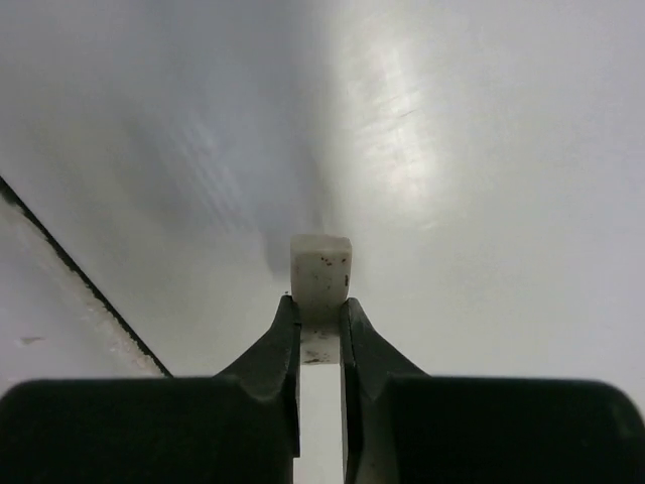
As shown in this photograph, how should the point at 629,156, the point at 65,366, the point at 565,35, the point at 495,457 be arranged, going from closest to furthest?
the point at 495,457
the point at 565,35
the point at 629,156
the point at 65,366

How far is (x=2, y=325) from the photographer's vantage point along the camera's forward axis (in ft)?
0.621

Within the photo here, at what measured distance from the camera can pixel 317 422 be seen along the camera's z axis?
0.814 ft

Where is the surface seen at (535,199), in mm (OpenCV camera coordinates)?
(92, -21, 176)

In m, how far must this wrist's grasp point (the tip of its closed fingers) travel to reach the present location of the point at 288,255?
0.042

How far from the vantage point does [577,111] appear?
0.515ft

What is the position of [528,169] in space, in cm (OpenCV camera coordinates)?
(8.5, -3.3, 16.9)

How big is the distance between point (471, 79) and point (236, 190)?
102mm

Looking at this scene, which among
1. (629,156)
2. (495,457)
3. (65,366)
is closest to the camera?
(495,457)

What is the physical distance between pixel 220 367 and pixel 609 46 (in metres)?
0.228

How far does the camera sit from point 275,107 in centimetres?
15.0

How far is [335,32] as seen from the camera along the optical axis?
138 mm

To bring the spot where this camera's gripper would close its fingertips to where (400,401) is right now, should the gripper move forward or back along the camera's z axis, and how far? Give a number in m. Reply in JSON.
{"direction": "back", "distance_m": 0.108}

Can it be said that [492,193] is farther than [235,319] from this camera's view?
No

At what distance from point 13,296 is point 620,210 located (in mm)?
284

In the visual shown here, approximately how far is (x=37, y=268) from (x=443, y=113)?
18.7cm

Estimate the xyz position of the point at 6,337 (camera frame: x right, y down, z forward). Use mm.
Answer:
(-159, 45, 193)

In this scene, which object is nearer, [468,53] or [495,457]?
[495,457]

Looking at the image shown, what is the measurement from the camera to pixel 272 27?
136mm

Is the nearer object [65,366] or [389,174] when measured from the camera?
[389,174]

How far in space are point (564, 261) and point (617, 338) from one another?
0.073 meters

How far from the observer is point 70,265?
0.180m

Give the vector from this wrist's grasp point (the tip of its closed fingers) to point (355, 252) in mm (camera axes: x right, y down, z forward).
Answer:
(15, -19, 36)

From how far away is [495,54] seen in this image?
14.5 centimetres

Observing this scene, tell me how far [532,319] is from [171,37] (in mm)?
214

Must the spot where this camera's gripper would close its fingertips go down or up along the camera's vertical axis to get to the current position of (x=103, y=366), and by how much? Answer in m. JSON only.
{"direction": "down", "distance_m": 0.042}

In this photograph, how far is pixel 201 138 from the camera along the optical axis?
0.505ft
